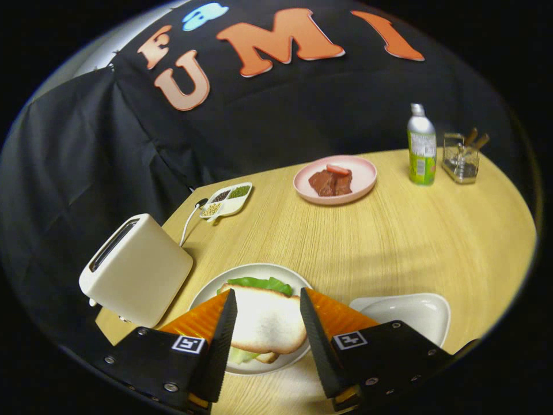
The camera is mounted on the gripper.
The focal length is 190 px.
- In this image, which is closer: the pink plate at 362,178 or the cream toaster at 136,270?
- The cream toaster
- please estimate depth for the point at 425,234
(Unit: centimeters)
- Roughly 22.8 cm
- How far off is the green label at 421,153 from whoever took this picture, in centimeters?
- Roughly 26.6 cm
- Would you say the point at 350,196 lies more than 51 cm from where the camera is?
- No
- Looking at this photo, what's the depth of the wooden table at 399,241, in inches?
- Roughly 9.5 in
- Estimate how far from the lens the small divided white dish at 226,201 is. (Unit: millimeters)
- Roughly 537 mm
